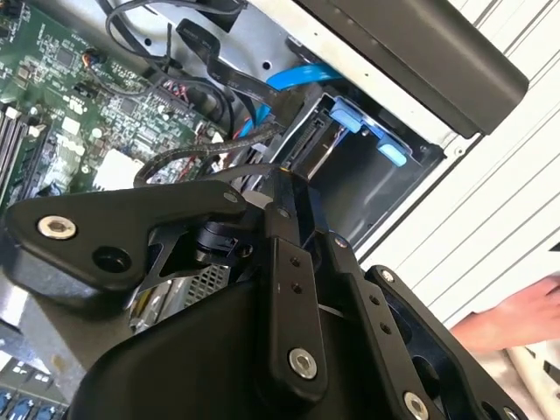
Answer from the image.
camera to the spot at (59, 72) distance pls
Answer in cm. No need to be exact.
29
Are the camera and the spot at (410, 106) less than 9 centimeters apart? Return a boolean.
False
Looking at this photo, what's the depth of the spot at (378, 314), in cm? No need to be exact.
9
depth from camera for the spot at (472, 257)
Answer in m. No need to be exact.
0.40
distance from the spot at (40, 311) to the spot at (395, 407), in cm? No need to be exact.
7
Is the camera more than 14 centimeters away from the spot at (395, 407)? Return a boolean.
False
